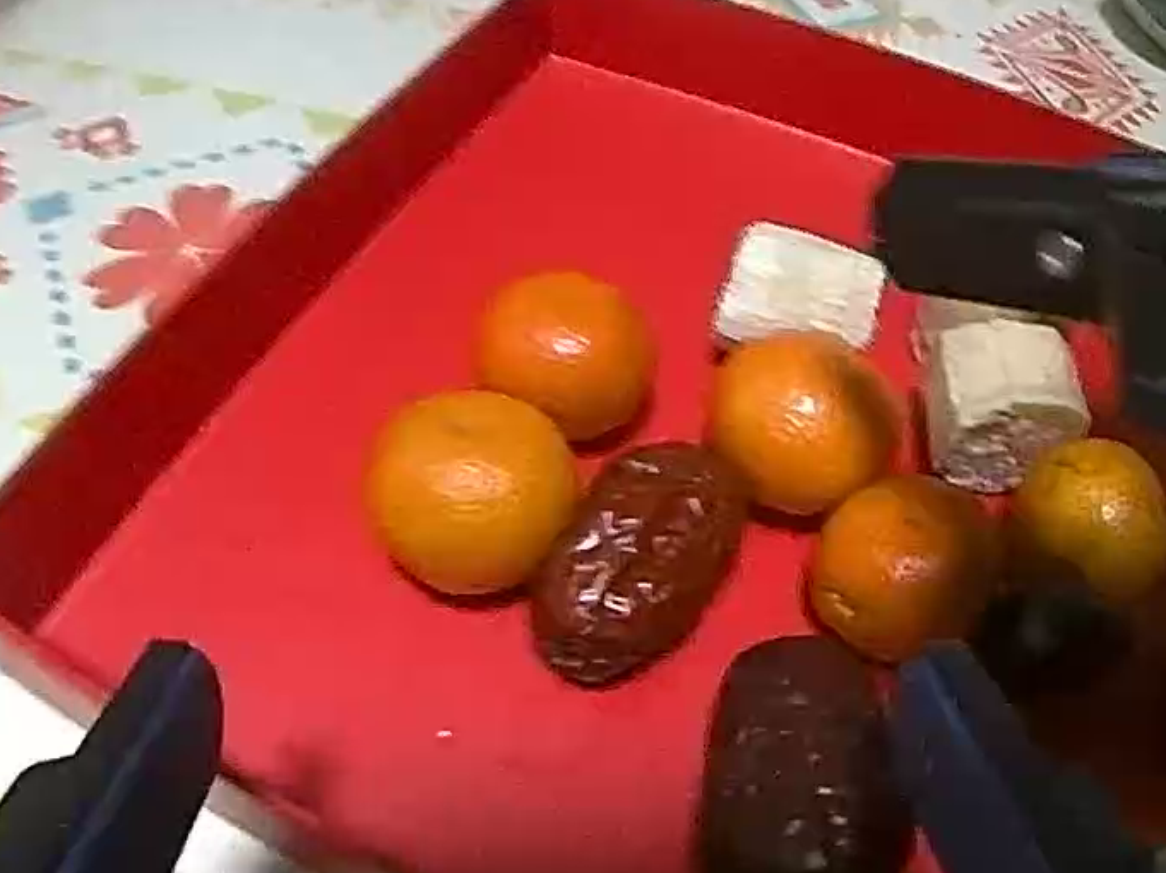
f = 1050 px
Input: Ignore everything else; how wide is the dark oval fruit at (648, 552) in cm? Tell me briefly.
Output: About 2.6 centimeters, judging by the image.
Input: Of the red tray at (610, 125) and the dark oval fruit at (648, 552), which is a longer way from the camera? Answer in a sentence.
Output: The farther one is the red tray.
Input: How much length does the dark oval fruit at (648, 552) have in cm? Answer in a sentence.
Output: It measures roughly 4.5 centimeters.
